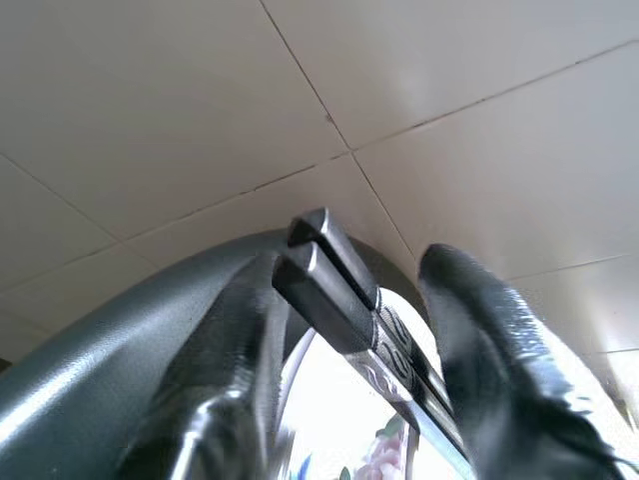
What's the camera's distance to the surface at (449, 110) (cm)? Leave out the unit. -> 23.4
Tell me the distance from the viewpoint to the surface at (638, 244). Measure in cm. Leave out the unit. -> 32.5
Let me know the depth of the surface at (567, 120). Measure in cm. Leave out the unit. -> 23.4
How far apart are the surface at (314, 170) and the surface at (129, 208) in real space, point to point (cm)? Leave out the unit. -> 15.6
